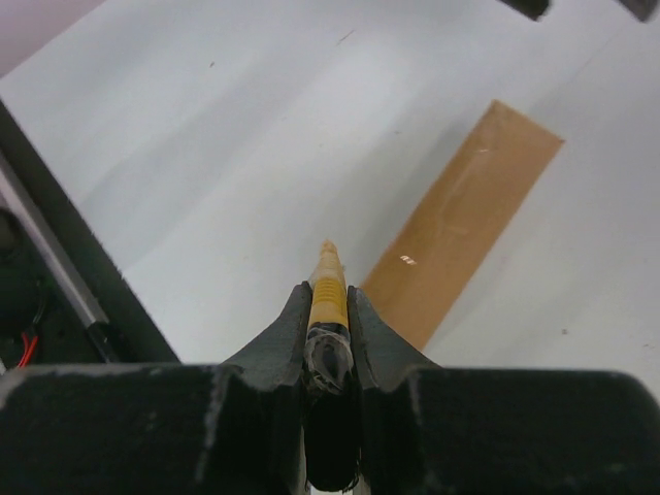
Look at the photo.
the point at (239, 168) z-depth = 0.378m
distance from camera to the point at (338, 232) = 0.349m
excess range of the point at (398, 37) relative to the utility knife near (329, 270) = 0.252m
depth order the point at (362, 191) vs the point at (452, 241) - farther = The point at (362, 191)
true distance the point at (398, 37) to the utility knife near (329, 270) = 0.339m
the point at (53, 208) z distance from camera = 0.395m
